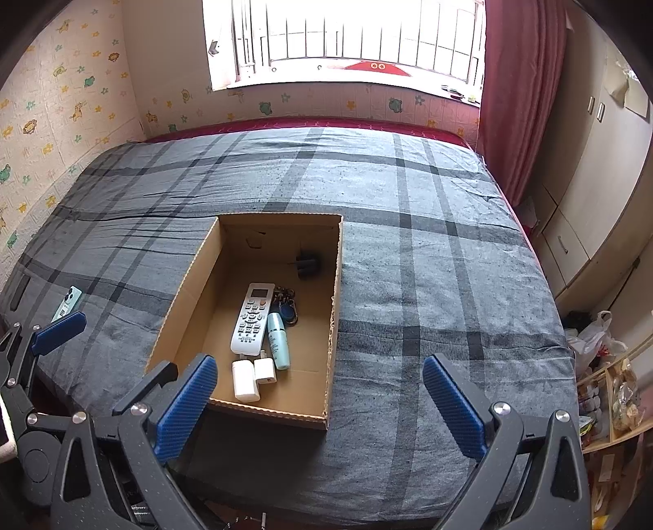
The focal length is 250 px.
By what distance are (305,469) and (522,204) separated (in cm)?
157.7

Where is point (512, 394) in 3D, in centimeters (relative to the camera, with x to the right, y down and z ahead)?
(30.6, 17.9, 28.5)

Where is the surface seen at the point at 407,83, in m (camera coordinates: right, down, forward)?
(0.453, -1.056, 0.963)

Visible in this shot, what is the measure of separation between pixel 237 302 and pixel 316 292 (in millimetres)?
139

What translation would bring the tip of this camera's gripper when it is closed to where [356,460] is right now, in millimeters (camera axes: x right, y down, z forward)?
(44, 192, 132)

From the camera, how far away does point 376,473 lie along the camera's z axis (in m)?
0.248

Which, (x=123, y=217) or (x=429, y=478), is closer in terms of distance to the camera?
(x=429, y=478)

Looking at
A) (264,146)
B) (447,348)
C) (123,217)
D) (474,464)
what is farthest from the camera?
(264,146)

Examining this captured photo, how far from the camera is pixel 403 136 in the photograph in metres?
0.827

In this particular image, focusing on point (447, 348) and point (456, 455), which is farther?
point (447, 348)

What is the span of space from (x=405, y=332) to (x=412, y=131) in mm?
1073

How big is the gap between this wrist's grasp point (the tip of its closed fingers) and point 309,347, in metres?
0.248

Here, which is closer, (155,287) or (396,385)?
(396,385)

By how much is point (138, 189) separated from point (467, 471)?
3.939 ft

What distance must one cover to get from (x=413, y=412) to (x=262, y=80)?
164.7cm

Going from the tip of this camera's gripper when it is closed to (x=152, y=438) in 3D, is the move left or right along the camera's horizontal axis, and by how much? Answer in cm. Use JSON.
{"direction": "left", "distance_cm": 5.9}

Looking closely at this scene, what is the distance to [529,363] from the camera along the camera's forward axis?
30.7 centimetres

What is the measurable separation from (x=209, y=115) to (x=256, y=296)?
1.420m

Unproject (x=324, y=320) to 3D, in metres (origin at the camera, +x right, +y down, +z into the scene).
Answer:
(0.004, 0.060, 0.396)

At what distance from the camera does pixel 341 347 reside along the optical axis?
0.368m

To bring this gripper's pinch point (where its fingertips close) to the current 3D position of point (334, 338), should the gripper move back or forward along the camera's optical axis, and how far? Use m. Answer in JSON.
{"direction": "forward", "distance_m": 0.139}

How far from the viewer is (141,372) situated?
329mm

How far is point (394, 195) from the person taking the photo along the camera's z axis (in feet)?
1.996

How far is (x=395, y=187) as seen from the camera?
62.9 centimetres

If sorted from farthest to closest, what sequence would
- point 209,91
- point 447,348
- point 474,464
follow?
point 209,91 > point 447,348 > point 474,464

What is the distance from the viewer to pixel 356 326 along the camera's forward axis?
0.388 metres

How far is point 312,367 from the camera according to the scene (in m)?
0.349
